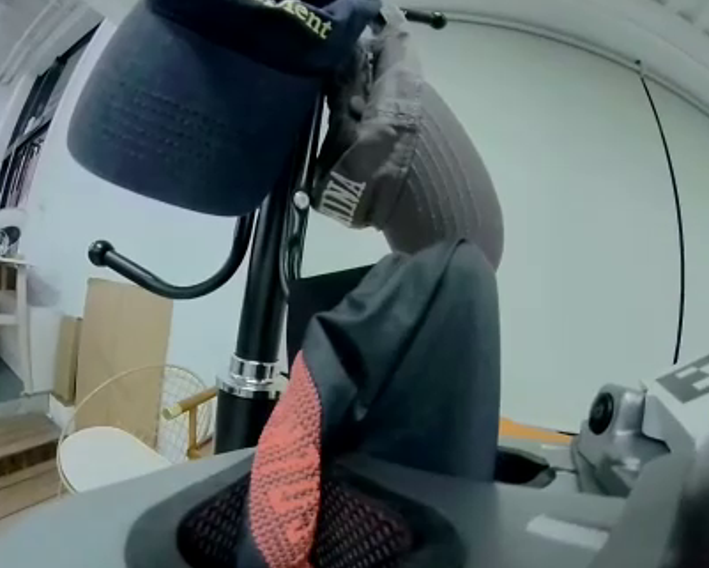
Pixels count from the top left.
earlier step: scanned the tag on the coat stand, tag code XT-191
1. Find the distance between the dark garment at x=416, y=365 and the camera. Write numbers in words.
four inches
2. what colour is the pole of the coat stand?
the pole is black.
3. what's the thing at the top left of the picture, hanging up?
it's a baseball cap.
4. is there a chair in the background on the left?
yes, there's a chair with a pale seat back there.
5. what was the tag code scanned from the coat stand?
the tag code was XT-191.
